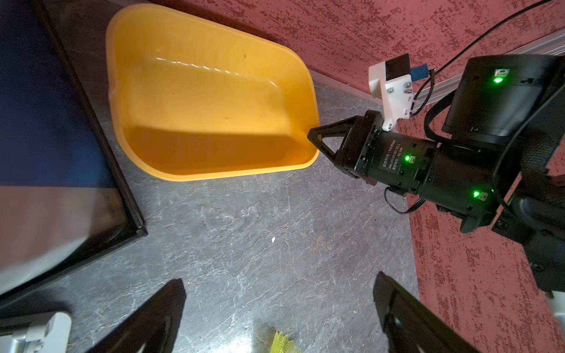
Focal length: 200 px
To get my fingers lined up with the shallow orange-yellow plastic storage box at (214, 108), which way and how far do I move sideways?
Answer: 9.2 centimetres left
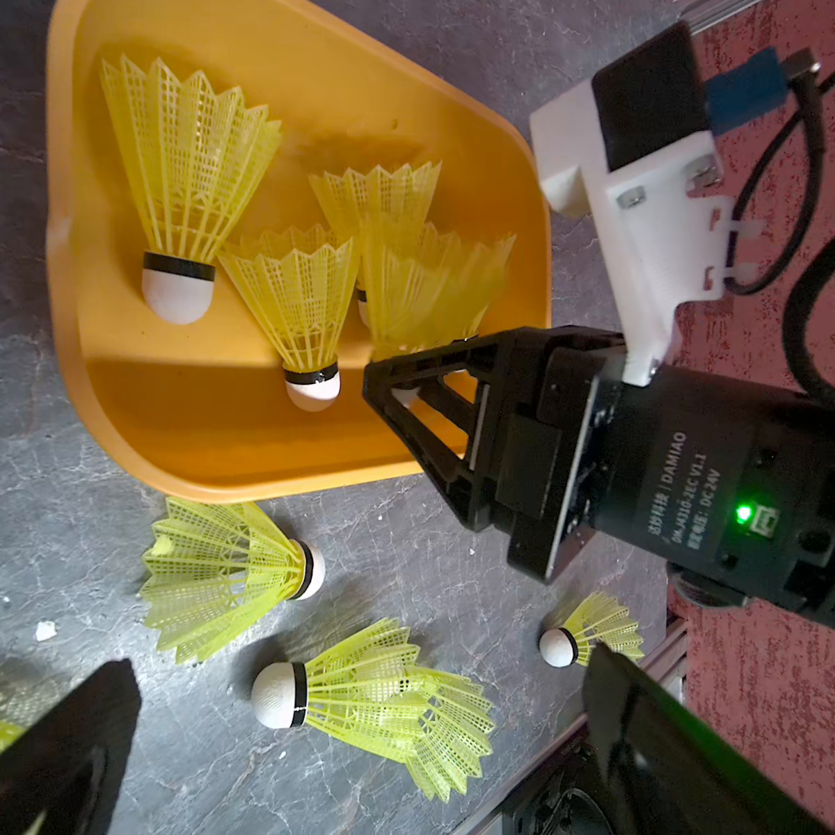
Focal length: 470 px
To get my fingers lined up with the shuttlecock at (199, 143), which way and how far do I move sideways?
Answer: 5.5 centimetres left
